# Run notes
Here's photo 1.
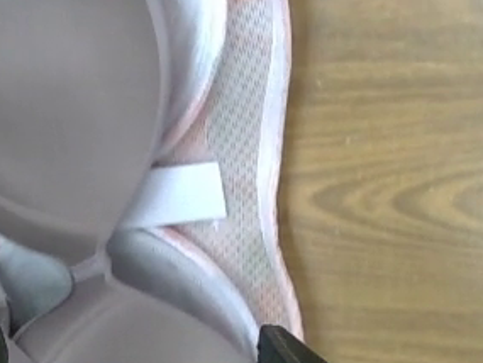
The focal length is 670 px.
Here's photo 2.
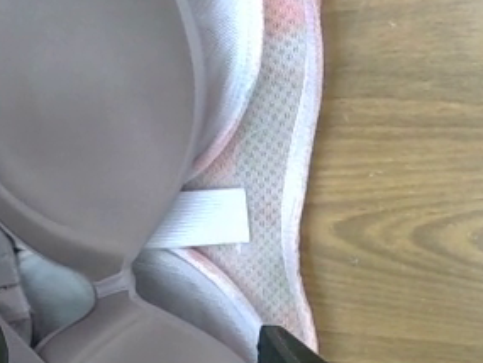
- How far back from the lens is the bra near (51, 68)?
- 24.5 cm
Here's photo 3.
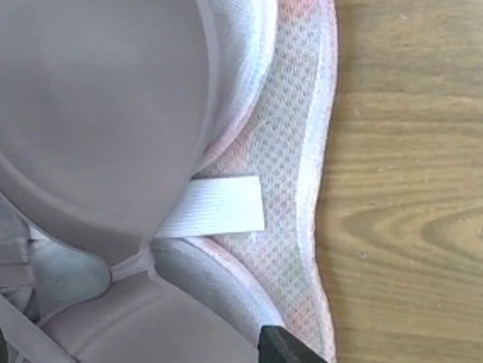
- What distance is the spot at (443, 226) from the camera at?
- 26.3 cm
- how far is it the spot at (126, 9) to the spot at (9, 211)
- 9.9 cm
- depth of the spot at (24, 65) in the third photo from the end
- 23.6 cm
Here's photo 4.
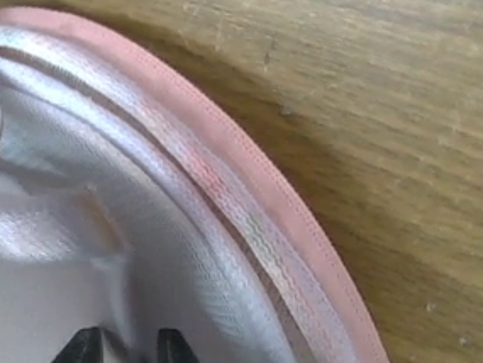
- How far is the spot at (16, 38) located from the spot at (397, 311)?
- 10.3 cm
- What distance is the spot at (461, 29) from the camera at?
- 13.4 cm
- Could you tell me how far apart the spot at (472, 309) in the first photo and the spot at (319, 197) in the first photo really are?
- 7.1 cm
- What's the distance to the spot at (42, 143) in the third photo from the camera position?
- 25.6 cm
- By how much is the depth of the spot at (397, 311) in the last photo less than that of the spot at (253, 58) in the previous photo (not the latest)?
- 8.7 cm
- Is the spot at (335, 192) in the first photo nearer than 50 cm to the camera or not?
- yes
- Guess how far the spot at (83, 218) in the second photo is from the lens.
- 25.7 cm
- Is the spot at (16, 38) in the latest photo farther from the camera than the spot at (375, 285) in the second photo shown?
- no
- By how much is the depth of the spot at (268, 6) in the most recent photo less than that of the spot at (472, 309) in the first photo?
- 11.1 cm
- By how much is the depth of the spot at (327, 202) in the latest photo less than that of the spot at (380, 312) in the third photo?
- 12.0 cm
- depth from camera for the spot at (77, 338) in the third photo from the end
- 25.8 cm
